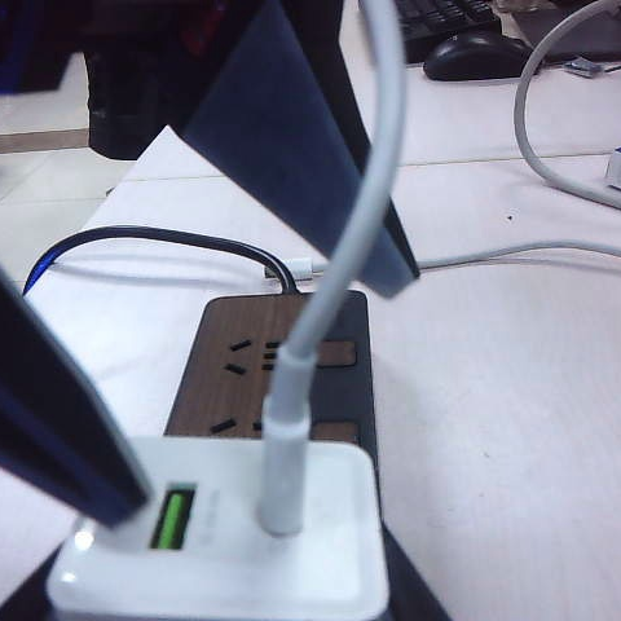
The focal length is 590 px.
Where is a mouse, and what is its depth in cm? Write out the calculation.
Location: (479, 54)
Edge pixels: (475, 31), (478, 79)
Size in pixels = √((478 - 475)² + (79 - 31)²) = 48 px
Real size ≈ 4.5 cm
Depth = focal length × real size / size in pixels = 590 × 4.5 / 48 = 55.3 cm
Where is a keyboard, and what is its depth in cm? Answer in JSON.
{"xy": [430, 22], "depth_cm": 64.7}
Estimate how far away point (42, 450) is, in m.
0.07
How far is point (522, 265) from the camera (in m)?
0.31
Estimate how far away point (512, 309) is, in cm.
28.3
